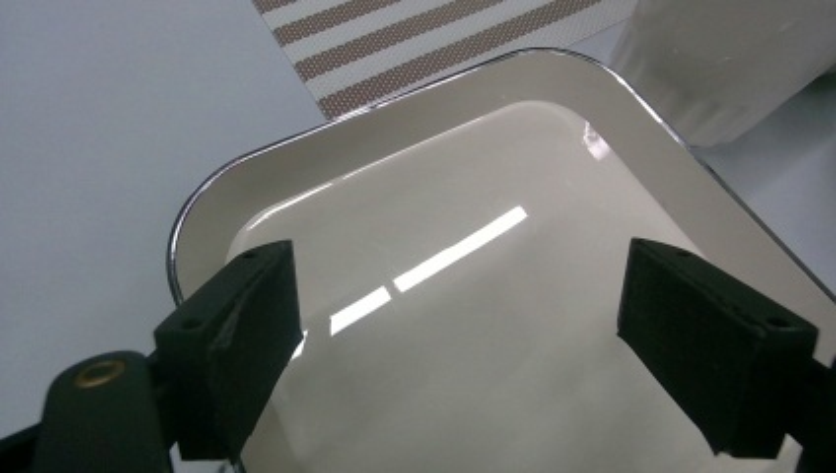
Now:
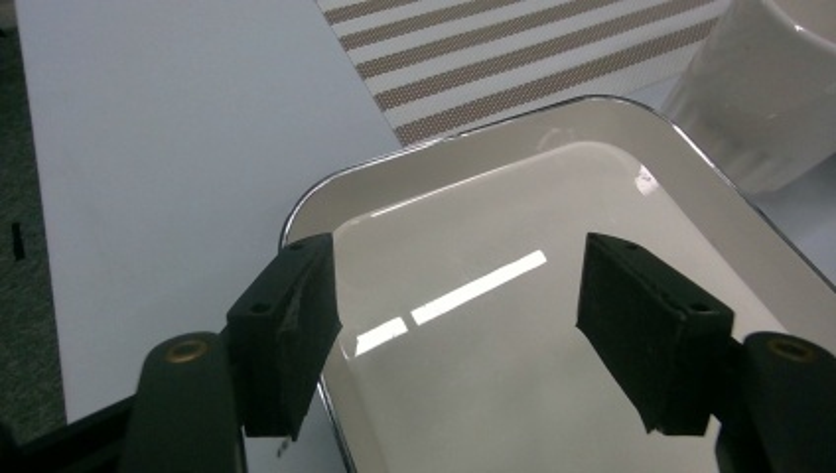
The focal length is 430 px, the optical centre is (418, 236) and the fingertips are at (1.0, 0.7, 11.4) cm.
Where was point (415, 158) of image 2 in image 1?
[333, 133]
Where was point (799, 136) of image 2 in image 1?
[751, 83]
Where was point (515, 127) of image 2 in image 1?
[449, 89]
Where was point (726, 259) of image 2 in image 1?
[678, 222]
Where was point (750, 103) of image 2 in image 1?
[698, 48]
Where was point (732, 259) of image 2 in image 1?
[684, 222]
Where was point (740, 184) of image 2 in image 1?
[693, 138]
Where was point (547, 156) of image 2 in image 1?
[486, 119]
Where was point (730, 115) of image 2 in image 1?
[679, 63]
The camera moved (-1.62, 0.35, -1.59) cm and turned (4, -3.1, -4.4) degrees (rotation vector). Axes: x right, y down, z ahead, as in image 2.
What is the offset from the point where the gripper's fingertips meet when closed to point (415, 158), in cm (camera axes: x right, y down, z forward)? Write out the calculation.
In image 1: (333, 133)
Lens distortion: small
With the camera's turn undone = (333, 133) rotated by (-4, 3.1, 4.4) degrees = (365, 160)
Parallax in x = 365 − 415 = -50 px
Pixels from centre = 365 − 418 = -53 px
Depth = (focal length × move right − pixels from centre × move ahead) / parallax = (430 × (-1.62) − (-53) × (-1.59)) / (-50) = (-696.6 − 84.27) / (-50) = -780.87 / (-50) = 15.6 cm
Right of the camera = (x − centre x) × depth / focal length = (415 − 418) × 15.6 / 430 = -0.1 cm
Down from the camera = (y − centre y) × depth / focal length = (158 − 236) × 15.6 / 430 = -2.8 cm
From the fingertips = (right, down, depth) − fingertips = (-0.1, -2.8, 15.6) − (1.0, 0.7, 11.4) = (-1.1, -3.5, 4.2) cm
Between the fingers? no
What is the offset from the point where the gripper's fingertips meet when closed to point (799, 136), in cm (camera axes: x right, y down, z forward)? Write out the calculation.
In image 1: (751, 83)
Lens distortion: small
With the camera's turn undone = (751, 83) rotated by (-4, 3.1, 4.4) degrees = (792, 137)
Parallax in x = 792 − 799 = -7 px, too small to triangulate
Depth ≈ 14.6 cm
Right of the camera ≈ 13.1 cm
Down from the camera ≈ -3.4 cm
From the fingertips = (right, down, depth) − fingertips = (13.1, -3.4, 14.6) − (1.0, 0.7, 11.4) = (12.1, -4.1, 3.2) cm
Between the fingers? no
